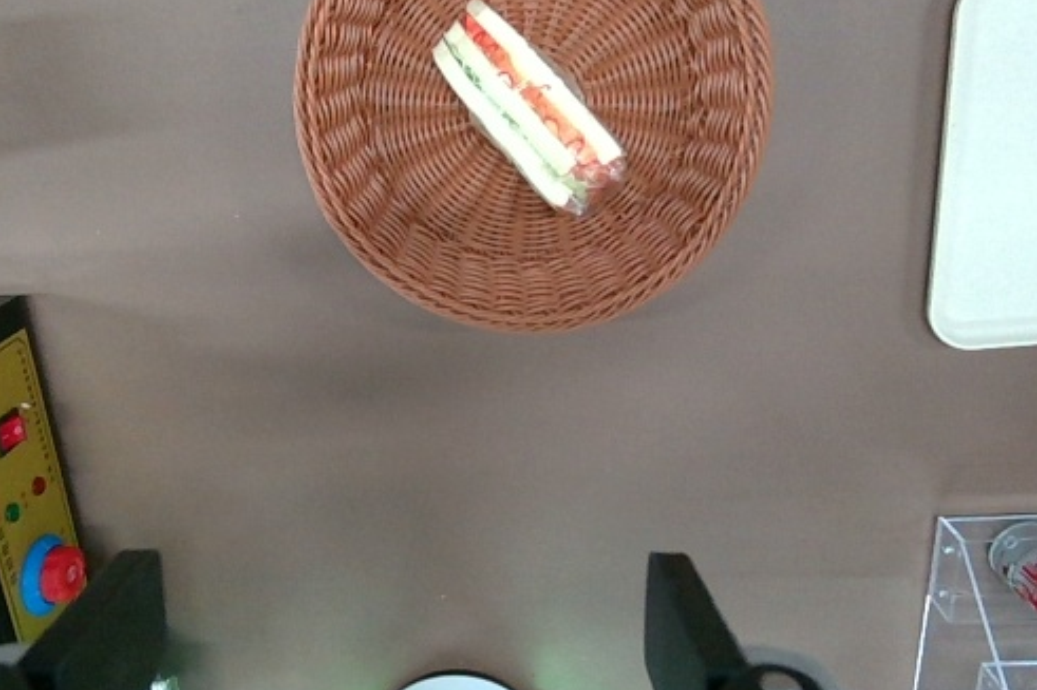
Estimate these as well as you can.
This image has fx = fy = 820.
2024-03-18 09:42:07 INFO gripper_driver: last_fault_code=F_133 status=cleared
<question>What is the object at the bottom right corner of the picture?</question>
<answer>A clear plastic container</answer>
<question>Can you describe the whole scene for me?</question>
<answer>A wrapped sandwich lies in a round wicker basket on a plain brownish-grey surface. A white tray and a clear container are partly visible on the right, and a yellow control panel is on the left. Two dark gripper fingers reach in from the bottom edge.</answer>
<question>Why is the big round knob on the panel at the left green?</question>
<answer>It isn't green; it's red with a blue ring.</answer>
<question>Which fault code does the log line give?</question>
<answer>F_133</answer>
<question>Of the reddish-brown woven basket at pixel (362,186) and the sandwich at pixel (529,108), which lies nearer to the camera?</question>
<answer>sandwich</answer>
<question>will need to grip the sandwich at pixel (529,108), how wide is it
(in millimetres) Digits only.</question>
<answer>53</answer>
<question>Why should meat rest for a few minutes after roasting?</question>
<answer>Resting helps the meat hold on to its juices when it is cut.</answer>
